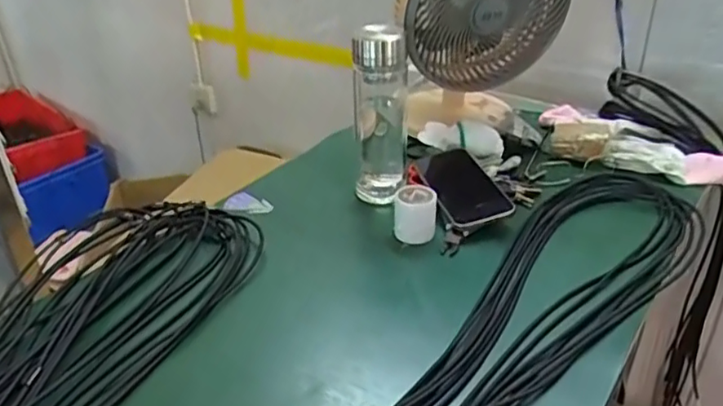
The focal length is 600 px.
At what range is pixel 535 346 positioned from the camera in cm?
53.7

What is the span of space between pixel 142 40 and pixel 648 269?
56.79 inches

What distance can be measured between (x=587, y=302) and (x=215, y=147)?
1295 mm

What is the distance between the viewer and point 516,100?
1008mm

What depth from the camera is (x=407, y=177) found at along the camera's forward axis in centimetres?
77.6

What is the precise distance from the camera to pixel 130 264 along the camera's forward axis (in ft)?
2.08

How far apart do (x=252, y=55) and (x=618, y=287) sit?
45.66 inches

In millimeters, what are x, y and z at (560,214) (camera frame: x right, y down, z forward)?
(248, 14, 751)

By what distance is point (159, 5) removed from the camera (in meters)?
1.55

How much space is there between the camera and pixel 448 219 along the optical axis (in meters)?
0.68

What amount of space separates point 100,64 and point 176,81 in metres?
0.31

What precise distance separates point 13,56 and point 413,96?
5.465ft

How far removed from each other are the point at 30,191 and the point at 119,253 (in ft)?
4.61

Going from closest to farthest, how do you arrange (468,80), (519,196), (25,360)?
(25,360) < (519,196) < (468,80)

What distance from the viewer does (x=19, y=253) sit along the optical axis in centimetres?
103.6

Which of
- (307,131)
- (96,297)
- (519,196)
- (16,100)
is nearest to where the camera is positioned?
(96,297)

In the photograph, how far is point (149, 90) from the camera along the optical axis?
5.648 ft

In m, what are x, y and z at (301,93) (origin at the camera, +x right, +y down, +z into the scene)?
(-0.149, -0.272, 1.492)

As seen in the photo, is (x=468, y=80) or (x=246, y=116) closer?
(x=468, y=80)

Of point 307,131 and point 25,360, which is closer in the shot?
point 25,360

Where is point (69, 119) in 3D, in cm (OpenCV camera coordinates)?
(-96.5, -27.7, 198.8)

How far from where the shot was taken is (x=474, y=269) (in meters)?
0.64

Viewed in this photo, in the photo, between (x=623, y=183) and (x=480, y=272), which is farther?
(x=623, y=183)
